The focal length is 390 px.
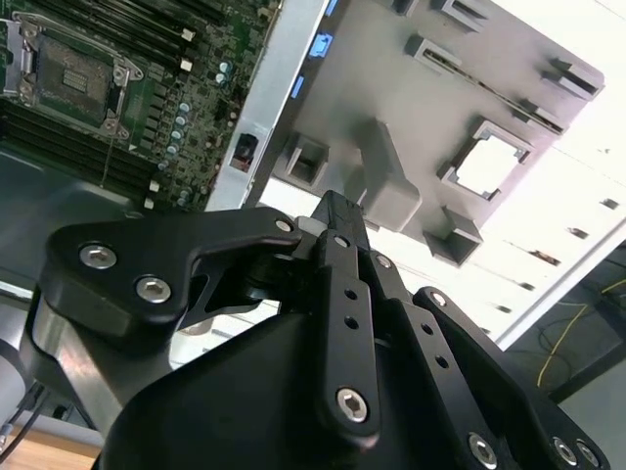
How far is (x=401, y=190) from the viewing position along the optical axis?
228 millimetres

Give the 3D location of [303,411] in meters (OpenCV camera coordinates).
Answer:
(-0.001, 0.030, 0.066)

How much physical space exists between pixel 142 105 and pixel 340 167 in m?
0.184

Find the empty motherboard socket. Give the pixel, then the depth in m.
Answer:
(68, 78), 0.319 m

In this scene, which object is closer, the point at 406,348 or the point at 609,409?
the point at 406,348

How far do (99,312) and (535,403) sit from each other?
0.093 m

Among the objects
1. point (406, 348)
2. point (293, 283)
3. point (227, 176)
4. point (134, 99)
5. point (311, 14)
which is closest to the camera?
point (406, 348)

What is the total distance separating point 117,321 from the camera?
2.60 inches

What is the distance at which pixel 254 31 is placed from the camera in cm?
29.8

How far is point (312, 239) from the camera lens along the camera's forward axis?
125mm

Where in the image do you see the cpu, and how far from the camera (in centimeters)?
(486, 166), 34.6 centimeters

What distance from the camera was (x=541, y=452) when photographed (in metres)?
0.077

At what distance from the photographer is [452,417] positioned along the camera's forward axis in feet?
0.225

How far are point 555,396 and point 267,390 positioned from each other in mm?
2199

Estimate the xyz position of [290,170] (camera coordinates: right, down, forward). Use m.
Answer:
(-0.018, -0.054, 0.333)

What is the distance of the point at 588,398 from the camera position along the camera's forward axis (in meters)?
1.710

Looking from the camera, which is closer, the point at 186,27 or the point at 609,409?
the point at 186,27

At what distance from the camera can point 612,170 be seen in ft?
1.202
